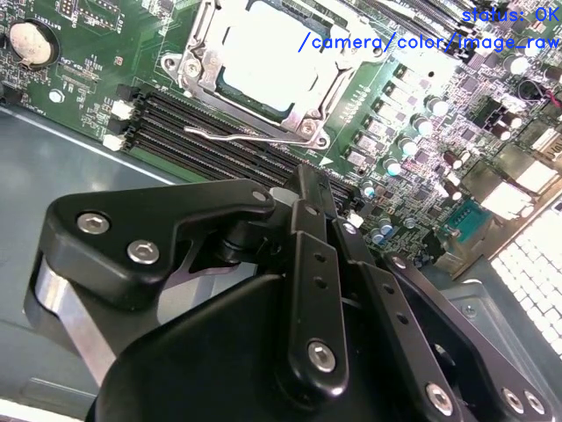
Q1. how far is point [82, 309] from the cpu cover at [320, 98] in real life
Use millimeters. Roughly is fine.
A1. 155

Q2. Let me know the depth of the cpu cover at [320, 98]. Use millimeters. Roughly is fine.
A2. 186

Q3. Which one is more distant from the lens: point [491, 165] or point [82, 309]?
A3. point [491, 165]

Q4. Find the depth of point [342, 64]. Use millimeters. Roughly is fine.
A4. 180

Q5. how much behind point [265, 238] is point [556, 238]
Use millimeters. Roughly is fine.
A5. 64

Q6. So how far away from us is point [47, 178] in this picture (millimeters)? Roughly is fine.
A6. 170

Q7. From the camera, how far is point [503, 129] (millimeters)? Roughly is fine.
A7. 188

